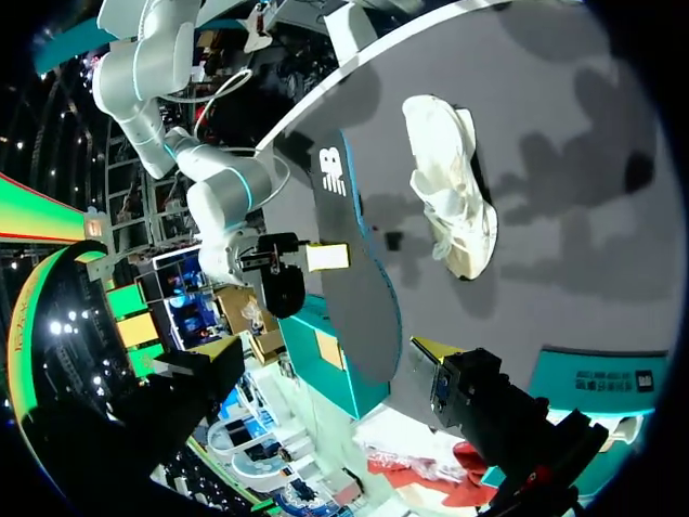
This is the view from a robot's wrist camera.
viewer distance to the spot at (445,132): 25.2 centimetres
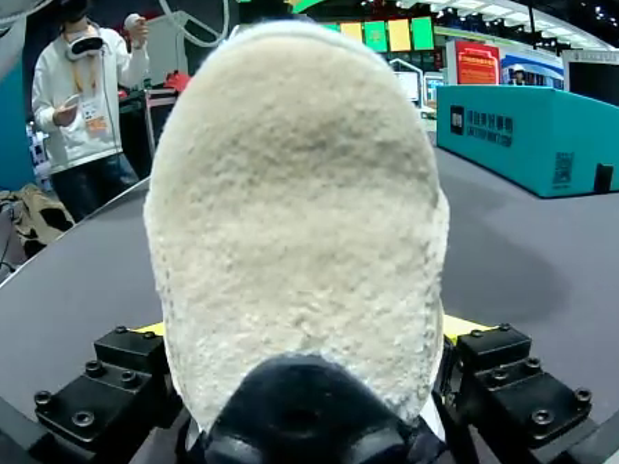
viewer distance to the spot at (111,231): 28.9 centimetres
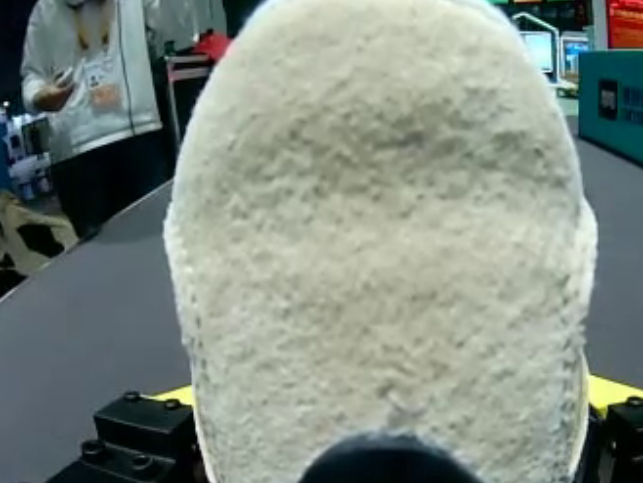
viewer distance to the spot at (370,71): 5.0 centimetres
